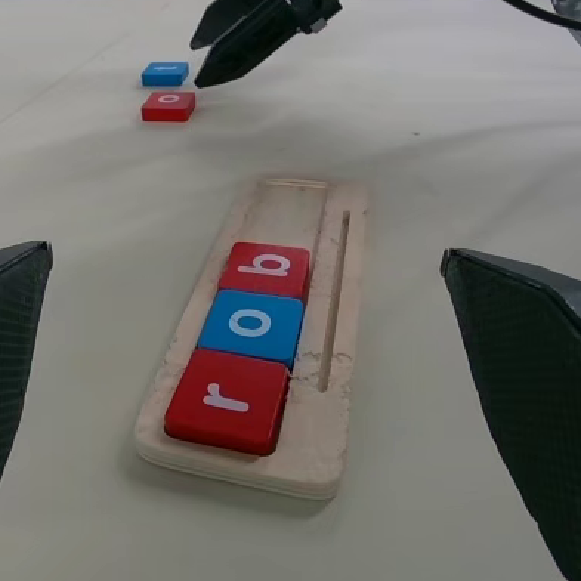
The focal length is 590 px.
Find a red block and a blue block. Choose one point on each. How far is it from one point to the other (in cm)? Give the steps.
Red block: pixel (228, 399), depth ≈ 16.3 cm
Blue block: pixel (247, 323), depth ≈ 19.0 cm
Offset in the image plane ≈ 1.9 cm
Depth offset = 19.0 - 16.3 = 2.7 cm
Straight-line distance = √(offset in the image plane² + depth offset²) = √(1.9² + 2.7²) = 3.3 cm
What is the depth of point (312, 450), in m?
0.154
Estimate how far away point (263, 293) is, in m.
0.203
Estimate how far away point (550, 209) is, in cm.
26.4
